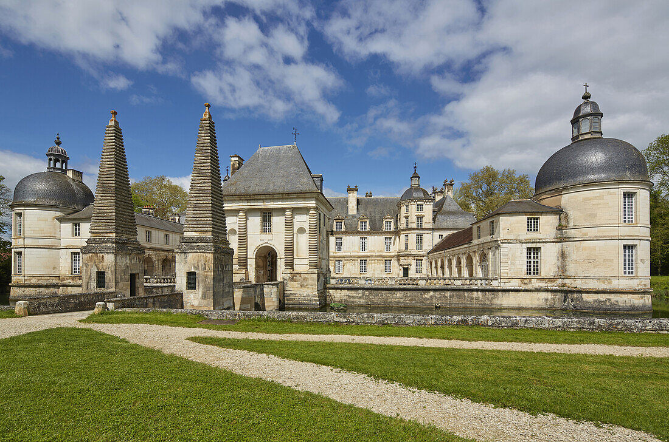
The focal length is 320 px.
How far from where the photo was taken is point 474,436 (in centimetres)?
360

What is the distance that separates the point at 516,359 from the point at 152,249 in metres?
31.4

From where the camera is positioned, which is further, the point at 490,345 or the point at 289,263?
the point at 289,263

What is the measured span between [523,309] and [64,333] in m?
22.2

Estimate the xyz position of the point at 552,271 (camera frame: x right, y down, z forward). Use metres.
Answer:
(14.20, 3.27, 21.06)

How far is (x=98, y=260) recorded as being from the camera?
13070 millimetres

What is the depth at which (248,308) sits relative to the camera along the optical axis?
16.4 metres

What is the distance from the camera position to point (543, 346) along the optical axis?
781cm

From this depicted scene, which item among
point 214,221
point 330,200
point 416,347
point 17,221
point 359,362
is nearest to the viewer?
point 359,362

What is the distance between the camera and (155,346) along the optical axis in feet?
23.1

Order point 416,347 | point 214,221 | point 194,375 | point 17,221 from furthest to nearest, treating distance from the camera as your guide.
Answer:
point 17,221
point 214,221
point 416,347
point 194,375

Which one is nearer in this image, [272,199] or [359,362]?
[359,362]

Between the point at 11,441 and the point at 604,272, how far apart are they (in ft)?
84.2

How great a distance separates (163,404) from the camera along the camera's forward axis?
13.2ft

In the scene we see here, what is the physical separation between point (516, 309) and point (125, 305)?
20.9 metres

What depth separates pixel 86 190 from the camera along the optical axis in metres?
28.0

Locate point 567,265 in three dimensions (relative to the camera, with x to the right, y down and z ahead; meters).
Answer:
(15.00, 2.84, 20.80)

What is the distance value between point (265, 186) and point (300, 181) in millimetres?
2366

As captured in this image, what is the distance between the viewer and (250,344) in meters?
7.35

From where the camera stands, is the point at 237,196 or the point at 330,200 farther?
the point at 330,200

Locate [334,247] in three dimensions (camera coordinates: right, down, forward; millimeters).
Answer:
(-36, 3099, 37875)

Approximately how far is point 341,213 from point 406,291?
60.1 ft

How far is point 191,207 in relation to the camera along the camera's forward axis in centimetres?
1317
